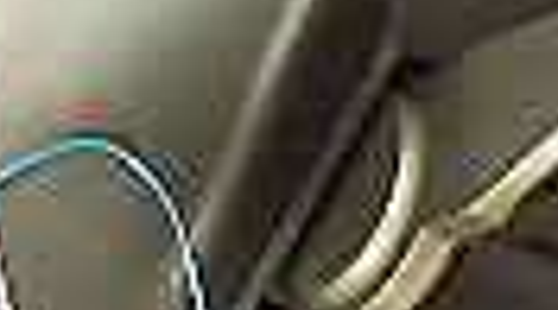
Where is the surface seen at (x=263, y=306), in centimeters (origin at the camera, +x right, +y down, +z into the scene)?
(-0.9, 8.1, 30.2)

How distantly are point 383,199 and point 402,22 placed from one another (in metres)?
0.084

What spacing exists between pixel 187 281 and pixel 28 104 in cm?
12.1

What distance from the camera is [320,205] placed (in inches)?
10.77

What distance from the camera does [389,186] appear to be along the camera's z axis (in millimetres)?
237

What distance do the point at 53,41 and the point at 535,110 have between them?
201 mm

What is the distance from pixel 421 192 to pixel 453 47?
14.8 centimetres

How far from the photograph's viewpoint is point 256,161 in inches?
11.28

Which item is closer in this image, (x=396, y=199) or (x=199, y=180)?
(x=396, y=199)

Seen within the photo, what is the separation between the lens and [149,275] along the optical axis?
0.289 meters

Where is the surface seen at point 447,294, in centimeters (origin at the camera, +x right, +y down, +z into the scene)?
(6.7, 5.6, 23.3)

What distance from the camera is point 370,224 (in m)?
0.238

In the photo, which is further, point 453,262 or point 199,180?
point 199,180

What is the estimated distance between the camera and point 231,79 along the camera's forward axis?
28.4 centimetres

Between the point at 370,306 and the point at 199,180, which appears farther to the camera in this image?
the point at 199,180

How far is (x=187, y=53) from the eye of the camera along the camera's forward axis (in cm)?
27.5

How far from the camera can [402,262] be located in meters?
0.222

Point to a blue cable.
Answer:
(28, 161)
